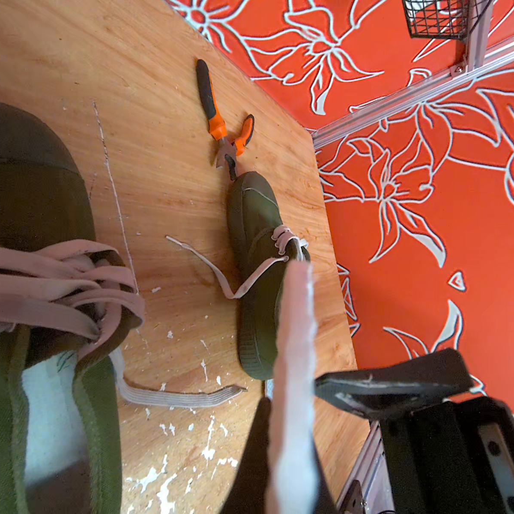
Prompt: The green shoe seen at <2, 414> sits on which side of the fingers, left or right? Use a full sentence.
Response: To bring the tool in line with the green shoe seen at <2, 414>, nudge it left.

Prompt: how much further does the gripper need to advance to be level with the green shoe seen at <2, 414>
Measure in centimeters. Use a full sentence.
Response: The approach-axis offset between the TCP and the green shoe seen at <2, 414> is 2.7 cm.

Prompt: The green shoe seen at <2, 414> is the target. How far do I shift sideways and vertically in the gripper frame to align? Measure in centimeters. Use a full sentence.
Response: It's 13.3 cm left and 4.0 cm down in the gripper's frame.

